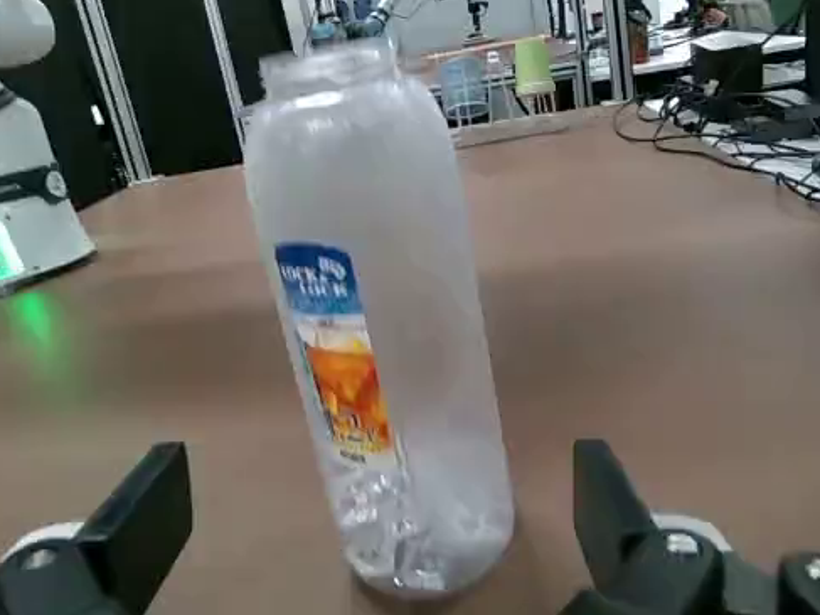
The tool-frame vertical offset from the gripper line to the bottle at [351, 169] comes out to 6 centimetres up.
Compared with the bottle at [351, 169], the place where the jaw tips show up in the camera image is lower.
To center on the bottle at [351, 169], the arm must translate left.
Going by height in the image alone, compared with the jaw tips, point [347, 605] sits lower.
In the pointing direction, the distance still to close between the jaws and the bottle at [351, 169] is 10 centimetres.
